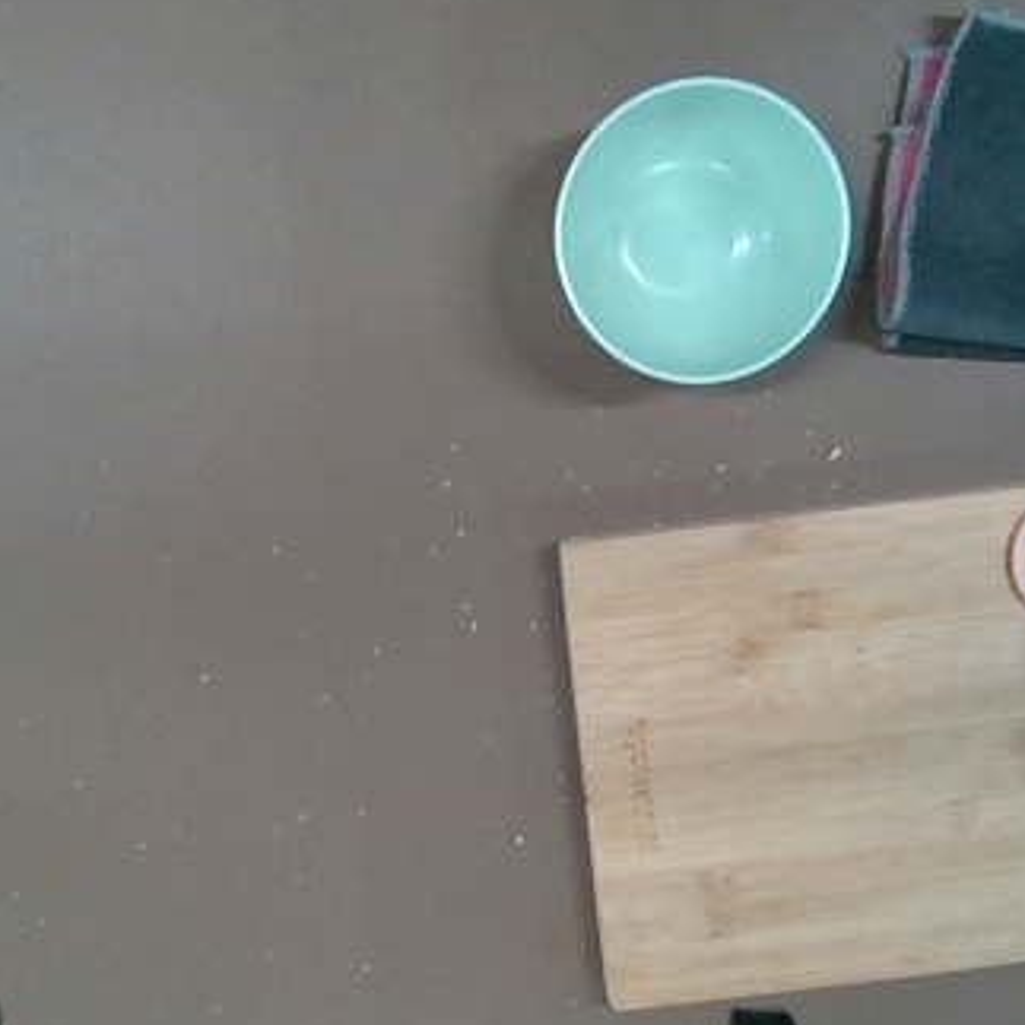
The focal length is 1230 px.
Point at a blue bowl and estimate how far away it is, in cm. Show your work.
Pixel: (699, 207)
Edges: (702, 77), (702, 382)
Apparent size = 382 − 77 = 305 px
Real size ≈ 12.1 cm
Depth = focal length × real size / apparent size = 1230 × 12.1 / 305 = 48.8 cm
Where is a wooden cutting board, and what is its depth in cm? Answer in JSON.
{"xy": [836, 794], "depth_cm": 58.7}
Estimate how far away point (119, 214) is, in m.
0.546
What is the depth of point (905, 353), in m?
0.557
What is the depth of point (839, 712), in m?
0.578
